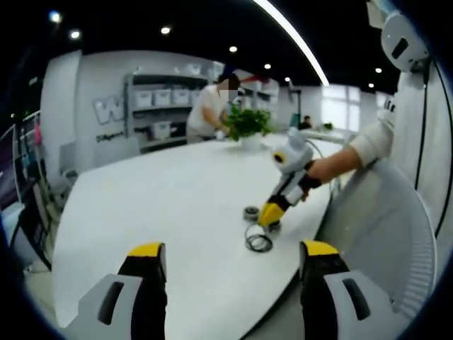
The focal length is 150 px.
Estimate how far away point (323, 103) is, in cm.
385.2
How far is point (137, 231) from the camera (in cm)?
28.6
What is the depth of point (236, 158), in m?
0.848
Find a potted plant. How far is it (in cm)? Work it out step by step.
Position in the image: (248, 124)
Endpoints: (225, 124), (268, 133)
Span in pixels = sqrt((268 - 225)**2 + (133 - 124)**2) = 44 px
Physical span ~ 29.3 cm
Depth = focal length * physical span / span in pixels = 150 * 29.3 / 44 = 99.9 cm
